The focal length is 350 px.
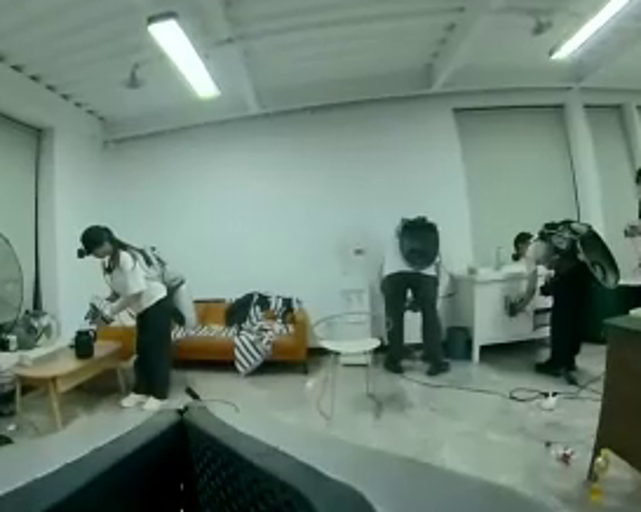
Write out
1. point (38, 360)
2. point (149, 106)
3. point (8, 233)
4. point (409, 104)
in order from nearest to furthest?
point (38, 360) → point (8, 233) → point (149, 106) → point (409, 104)

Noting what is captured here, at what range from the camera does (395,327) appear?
3233mm

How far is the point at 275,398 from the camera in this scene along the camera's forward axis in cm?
264.5

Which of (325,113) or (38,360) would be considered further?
(325,113)

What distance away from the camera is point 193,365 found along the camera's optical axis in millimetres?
3331

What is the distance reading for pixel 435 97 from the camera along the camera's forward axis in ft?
12.53

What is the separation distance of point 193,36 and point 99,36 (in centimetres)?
71.6

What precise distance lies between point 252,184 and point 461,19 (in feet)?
7.99

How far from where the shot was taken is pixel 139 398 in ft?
7.54

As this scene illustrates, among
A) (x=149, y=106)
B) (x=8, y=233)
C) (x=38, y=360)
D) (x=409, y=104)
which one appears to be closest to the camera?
(x=38, y=360)

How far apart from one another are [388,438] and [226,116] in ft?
10.56

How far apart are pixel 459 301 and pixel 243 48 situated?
3093 mm

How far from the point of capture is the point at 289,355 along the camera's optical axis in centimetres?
315.7

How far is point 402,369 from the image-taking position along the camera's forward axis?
3.23 meters

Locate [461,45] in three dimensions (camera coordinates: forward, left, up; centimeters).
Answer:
(278.9, -125.5, 165.6)

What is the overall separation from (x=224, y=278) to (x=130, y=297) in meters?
1.60

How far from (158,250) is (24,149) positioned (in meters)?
1.79

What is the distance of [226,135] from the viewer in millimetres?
3676

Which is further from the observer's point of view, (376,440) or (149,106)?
(149,106)

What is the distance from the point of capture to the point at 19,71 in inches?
77.91

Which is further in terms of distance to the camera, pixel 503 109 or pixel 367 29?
pixel 503 109

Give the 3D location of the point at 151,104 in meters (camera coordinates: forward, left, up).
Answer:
(3.261, 1.693, 1.633)

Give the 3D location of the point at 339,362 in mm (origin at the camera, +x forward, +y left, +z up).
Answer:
(3498, -206, -1017)
